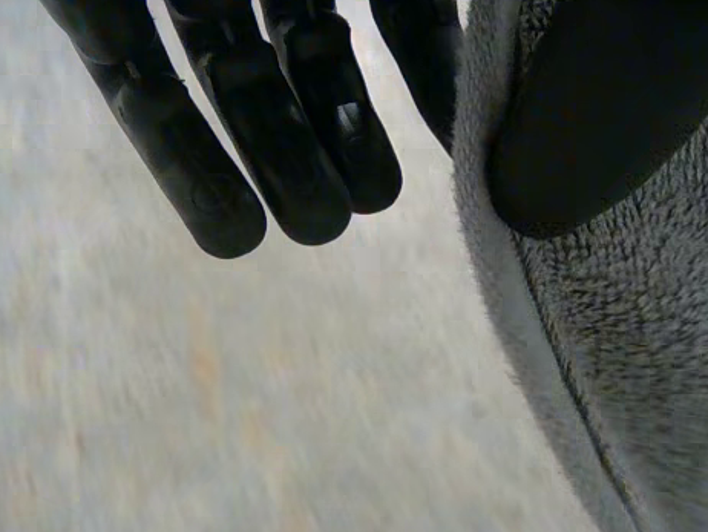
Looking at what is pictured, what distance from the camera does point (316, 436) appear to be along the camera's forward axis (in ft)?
1.651

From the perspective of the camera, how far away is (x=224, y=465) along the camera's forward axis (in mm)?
497

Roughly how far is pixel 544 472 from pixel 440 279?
0.185m

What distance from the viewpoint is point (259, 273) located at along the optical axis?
55.2 cm

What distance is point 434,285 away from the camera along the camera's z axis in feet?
1.791

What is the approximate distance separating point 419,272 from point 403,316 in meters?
0.045

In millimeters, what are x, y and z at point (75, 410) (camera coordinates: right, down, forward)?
(-232, 120, 514)

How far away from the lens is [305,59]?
129mm

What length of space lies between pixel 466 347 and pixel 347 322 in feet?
0.352

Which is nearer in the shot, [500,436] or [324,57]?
[324,57]

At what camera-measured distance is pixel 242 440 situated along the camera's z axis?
0.503m

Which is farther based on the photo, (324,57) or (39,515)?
(39,515)

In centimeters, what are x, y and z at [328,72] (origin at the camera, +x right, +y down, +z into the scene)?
(-0.5, -4.2, 12.9)

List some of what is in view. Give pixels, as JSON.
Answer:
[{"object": "grey towel", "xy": [685, 387]}]

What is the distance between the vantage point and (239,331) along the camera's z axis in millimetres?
534

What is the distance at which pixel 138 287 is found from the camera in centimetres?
54.8

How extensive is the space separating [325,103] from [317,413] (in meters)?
0.412

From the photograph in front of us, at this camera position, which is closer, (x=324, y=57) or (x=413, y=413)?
(x=324, y=57)
